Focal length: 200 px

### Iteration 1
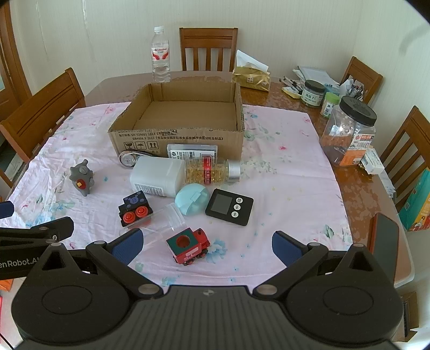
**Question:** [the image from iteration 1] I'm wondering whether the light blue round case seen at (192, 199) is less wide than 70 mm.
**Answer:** Yes.


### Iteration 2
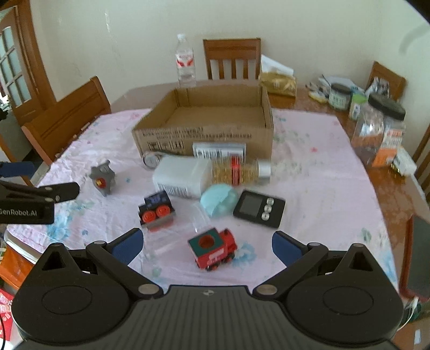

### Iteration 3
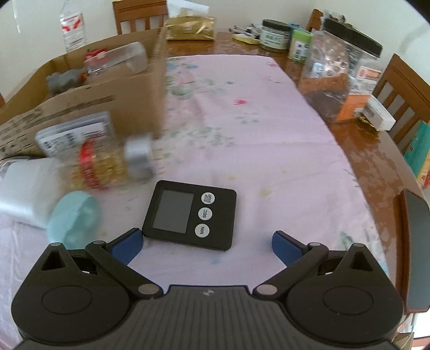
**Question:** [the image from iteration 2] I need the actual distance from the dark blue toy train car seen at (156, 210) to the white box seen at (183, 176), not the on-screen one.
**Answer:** Around 63 mm, point to point.

